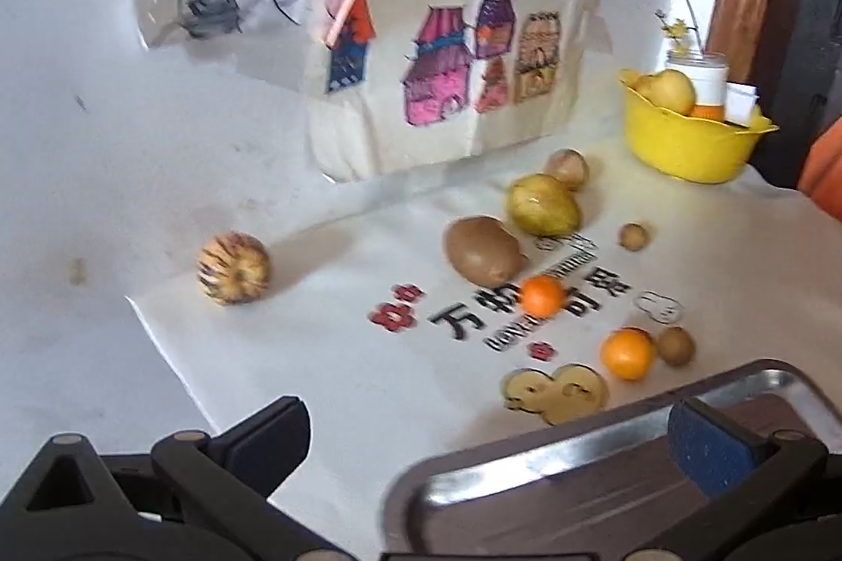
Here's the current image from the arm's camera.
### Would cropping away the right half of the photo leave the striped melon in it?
yes

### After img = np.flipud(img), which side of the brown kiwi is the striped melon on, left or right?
left

